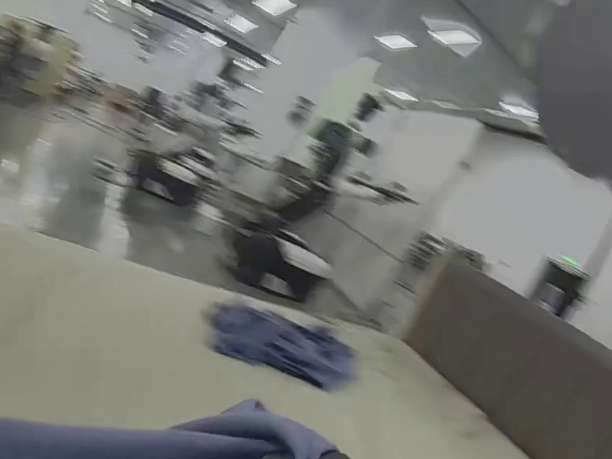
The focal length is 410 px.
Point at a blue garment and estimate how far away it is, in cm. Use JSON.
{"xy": [247, 333], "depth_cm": 79.4}
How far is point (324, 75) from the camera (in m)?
5.951
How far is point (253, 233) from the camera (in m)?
2.650
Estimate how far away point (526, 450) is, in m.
0.930
